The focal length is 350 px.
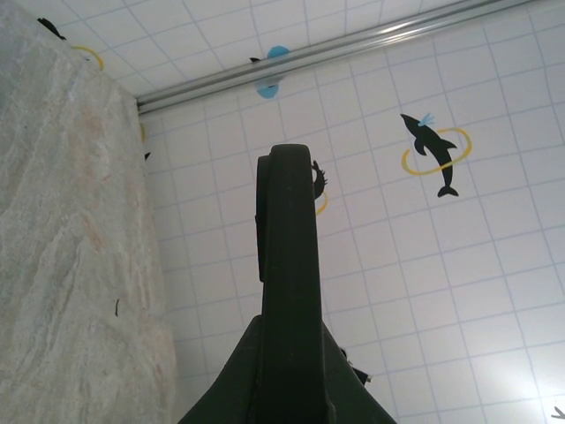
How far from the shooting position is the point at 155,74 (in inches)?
26.92

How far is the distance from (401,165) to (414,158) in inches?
1.14

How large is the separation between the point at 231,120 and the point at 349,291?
1.404 ft

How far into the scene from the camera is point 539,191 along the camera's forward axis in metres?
0.64

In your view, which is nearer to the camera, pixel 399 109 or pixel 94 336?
pixel 94 336

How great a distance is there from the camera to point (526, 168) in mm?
644

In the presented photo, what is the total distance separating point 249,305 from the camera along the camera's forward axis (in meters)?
0.69

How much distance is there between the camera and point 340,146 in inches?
27.54

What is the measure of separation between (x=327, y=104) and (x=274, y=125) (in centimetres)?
11.6

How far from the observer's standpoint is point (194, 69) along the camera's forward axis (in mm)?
695

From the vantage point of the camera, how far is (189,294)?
70.8 cm

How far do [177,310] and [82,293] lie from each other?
0.955 ft

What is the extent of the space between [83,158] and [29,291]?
0.21 m

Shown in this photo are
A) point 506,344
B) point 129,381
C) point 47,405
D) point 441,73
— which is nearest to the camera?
point 47,405

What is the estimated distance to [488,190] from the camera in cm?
65.0

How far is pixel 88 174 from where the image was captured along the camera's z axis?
1.646 ft

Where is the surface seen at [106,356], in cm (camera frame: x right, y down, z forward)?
(-23.0, 18.7, 45.1)

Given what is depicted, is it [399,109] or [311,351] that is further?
[399,109]

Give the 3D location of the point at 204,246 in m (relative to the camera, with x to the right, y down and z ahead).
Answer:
(-0.159, 0.068, 0.716)

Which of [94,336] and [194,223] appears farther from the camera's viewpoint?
[194,223]

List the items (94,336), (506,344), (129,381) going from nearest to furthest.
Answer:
(94,336)
(129,381)
(506,344)

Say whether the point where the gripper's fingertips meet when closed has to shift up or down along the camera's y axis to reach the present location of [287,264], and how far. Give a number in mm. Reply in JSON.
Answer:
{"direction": "up", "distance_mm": 23}

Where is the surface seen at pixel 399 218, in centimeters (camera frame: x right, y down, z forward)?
(22.8, 0.9, 66.8)

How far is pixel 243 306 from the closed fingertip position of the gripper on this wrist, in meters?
0.62

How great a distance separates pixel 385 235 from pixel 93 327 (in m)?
0.51

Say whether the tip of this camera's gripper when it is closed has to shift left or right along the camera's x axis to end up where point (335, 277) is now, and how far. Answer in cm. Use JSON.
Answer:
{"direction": "right", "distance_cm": 10.4}

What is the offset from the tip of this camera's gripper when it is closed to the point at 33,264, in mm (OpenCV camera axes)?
(-272, 23, 279)
